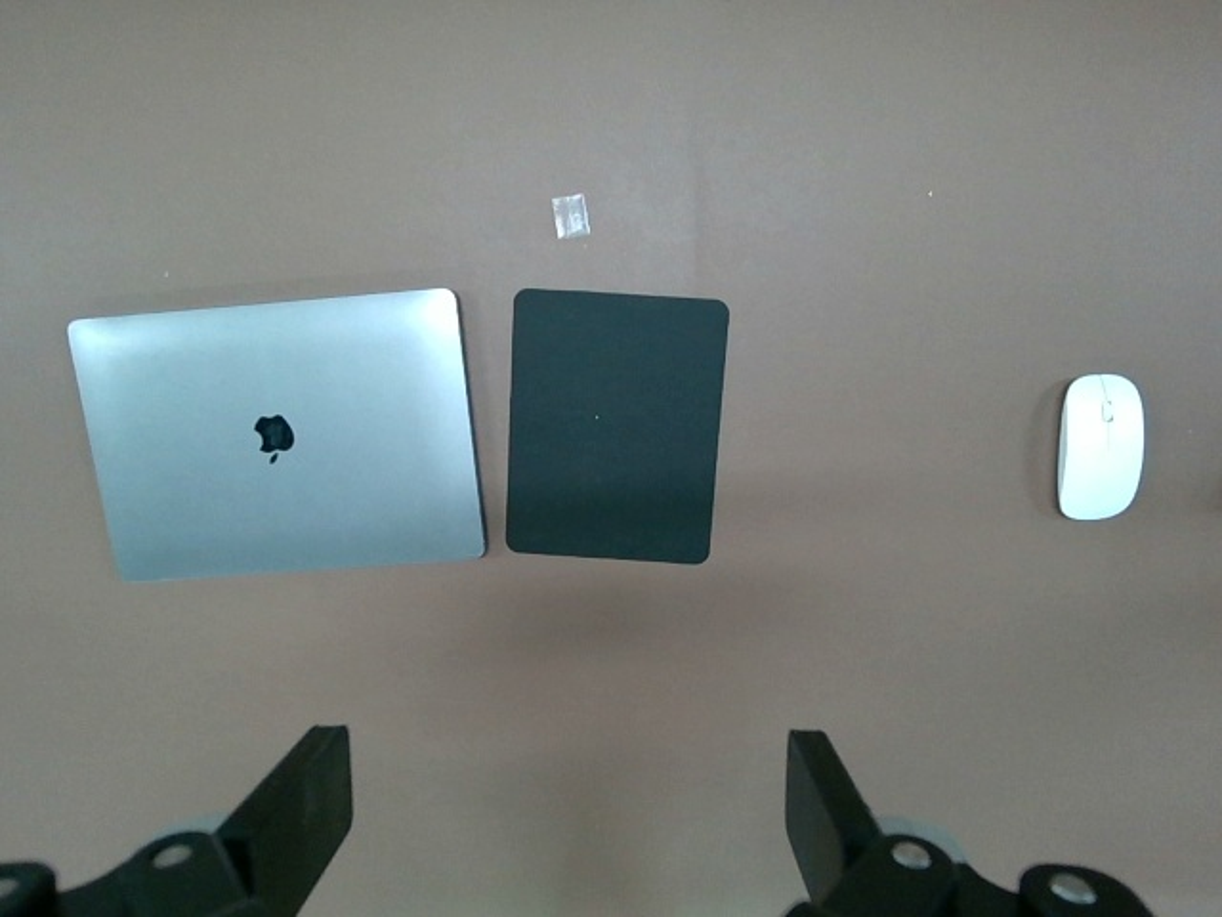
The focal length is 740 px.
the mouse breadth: 64 mm
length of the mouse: 111 mm
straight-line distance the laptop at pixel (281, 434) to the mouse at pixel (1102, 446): 627 mm
